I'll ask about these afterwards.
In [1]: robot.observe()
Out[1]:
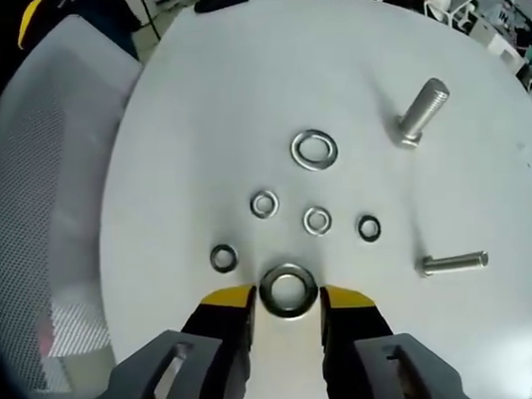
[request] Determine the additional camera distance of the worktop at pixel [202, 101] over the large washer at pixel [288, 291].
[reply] 0.057 m
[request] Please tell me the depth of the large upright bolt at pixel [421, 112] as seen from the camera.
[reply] 0.113 m
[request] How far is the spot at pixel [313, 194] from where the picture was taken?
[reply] 0.145 m
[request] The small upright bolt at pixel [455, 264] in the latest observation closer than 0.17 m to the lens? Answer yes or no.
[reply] yes
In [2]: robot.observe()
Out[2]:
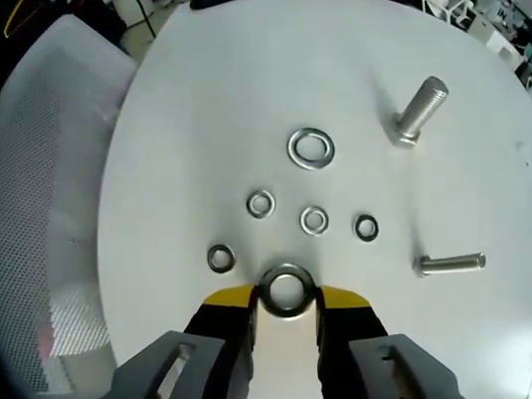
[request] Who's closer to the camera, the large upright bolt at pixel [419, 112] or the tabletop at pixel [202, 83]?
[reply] the large upright bolt
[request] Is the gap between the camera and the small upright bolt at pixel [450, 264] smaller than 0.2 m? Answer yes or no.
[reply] yes
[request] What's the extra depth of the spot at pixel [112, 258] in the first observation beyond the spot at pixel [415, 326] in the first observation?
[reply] 0.035 m
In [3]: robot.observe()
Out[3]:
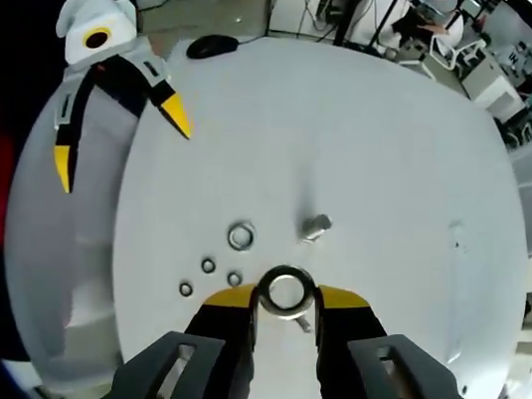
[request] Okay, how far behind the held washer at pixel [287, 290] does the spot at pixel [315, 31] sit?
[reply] 1.258 m
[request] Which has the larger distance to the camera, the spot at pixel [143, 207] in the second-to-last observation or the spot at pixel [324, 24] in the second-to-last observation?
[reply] the spot at pixel [324, 24] in the second-to-last observation
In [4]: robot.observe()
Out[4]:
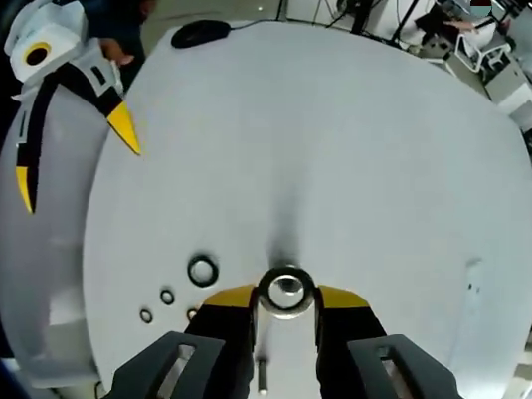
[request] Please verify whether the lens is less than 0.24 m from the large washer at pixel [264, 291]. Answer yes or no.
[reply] yes
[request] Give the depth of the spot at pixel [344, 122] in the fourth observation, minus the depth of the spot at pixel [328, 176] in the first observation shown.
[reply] 0.108 m
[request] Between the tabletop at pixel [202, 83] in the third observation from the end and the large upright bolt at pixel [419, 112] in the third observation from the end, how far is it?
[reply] 0.199 m
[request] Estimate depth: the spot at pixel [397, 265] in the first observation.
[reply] 0.123 m
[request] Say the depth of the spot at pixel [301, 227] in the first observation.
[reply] 0.138 m
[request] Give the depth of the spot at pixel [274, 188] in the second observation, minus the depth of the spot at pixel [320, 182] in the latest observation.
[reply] -0.089 m
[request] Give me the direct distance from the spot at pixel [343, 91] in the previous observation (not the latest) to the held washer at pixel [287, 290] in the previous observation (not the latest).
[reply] 0.364 m
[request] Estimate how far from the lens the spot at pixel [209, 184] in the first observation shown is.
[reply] 0.153 m
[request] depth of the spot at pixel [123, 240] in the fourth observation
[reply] 0.217 m
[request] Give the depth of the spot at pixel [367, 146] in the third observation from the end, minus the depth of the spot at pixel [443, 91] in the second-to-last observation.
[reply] -0.264 m
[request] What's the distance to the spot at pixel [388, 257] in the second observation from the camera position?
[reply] 0.126 m
